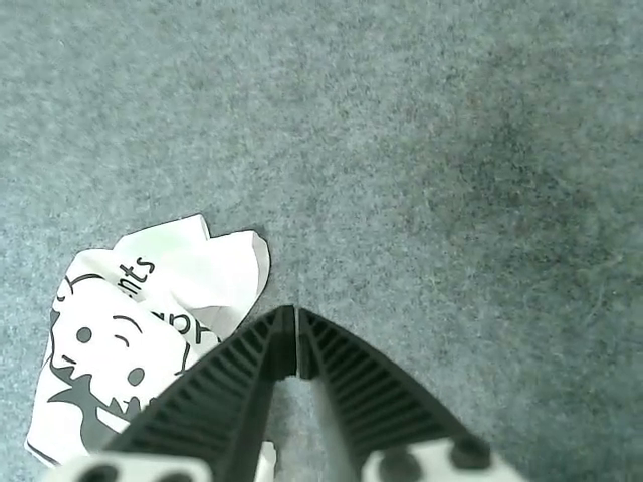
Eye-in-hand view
Camera-to-spot at pixel [469, 262] range (millimetres)? Use a full sentence.

Looking through the camera, the spot at pixel [469, 262] is about 282 millimeters away.

How long would a straight line from the spot at pixel [322, 305] to the spot at pixel [399, 119] be (millimetres)? Use a full sentence.

The actual distance between the spot at pixel [322, 305] and the spot at pixel [399, 119] is close to 133 millimeters.

As seen in the photo, which lies farther from the camera: the spot at pixel [575, 330] or the spot at pixel [389, 401]? Use a full sentence.

Out of the spot at pixel [575, 330] and the spot at pixel [389, 401], the one further from the camera is the spot at pixel [575, 330].

How far does the camera sit from the spot at pixel [524, 375] (millimetres)? Use a full sentence.

The depth of the spot at pixel [524, 375] is 270 millimeters.

Depth of the spot at pixel [399, 119] from the viewer (millimetres)? Use a full sentence.

The spot at pixel [399, 119] is at a depth of 301 millimeters.

